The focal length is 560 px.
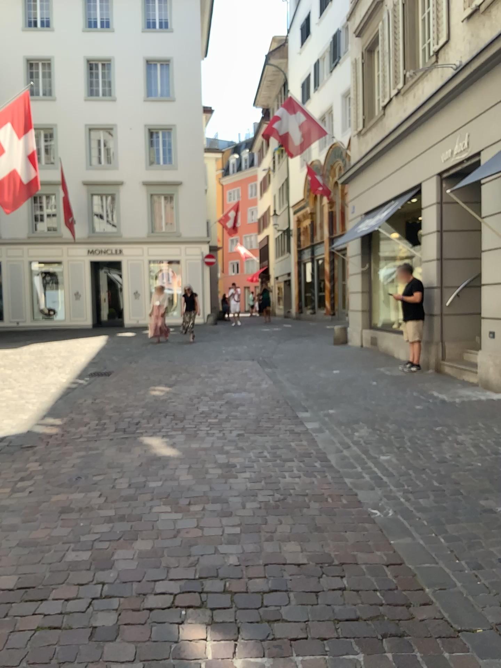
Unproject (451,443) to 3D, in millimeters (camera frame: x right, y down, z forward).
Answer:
(1606, 897, 4465)

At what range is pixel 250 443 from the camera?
4641mm

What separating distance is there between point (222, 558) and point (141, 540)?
466 millimetres

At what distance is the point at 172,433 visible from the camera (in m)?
4.94

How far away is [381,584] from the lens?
245 centimetres

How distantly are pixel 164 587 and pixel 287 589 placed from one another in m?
0.53

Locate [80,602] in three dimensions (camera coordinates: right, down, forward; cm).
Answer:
(-70, 112, 230)

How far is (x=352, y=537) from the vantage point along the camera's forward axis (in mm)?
2918

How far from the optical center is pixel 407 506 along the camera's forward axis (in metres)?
3.35

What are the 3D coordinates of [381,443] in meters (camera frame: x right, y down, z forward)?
(1.07, 0.92, 4.57)

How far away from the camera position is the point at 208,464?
4.09 meters

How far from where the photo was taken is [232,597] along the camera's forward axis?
7.67ft

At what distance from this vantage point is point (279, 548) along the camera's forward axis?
2781mm

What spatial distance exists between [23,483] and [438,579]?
274 cm

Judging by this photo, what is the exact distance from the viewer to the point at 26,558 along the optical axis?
8.84ft
